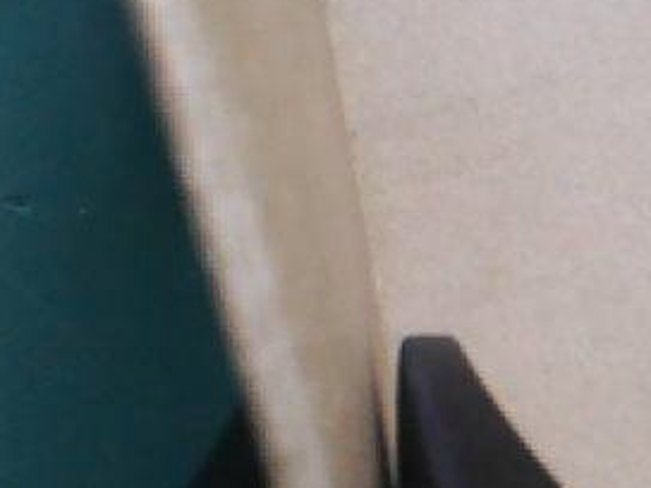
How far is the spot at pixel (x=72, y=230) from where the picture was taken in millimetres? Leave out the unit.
173

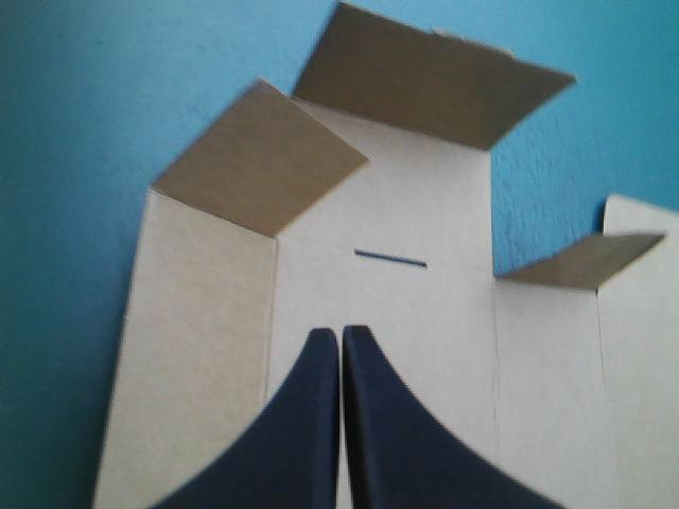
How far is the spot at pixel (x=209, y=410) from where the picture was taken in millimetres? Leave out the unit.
285

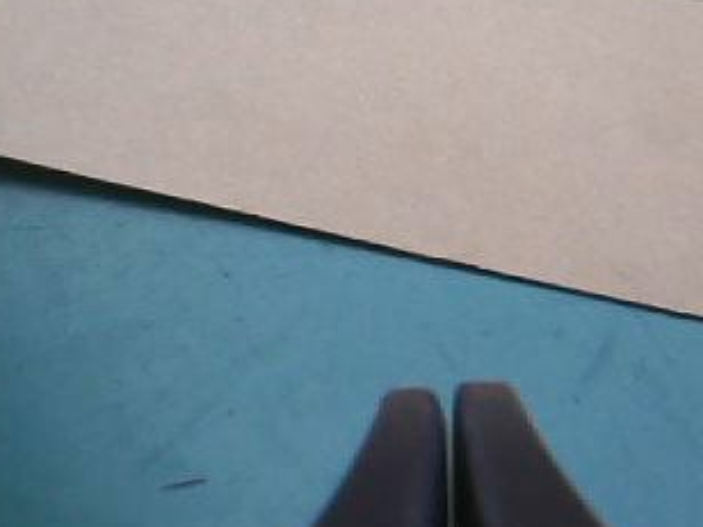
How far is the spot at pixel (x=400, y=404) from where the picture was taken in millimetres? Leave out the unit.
113

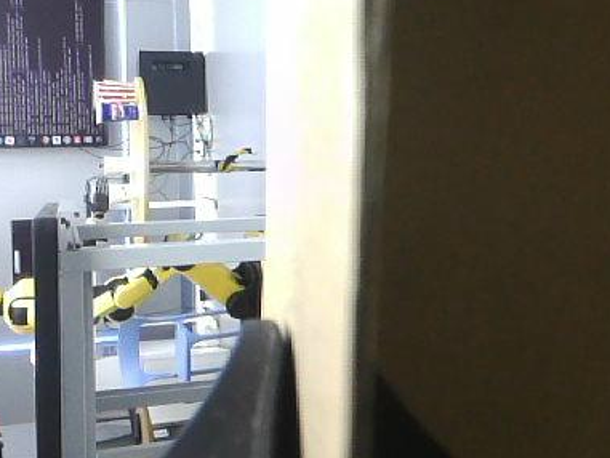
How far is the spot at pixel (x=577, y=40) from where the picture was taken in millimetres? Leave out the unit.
77

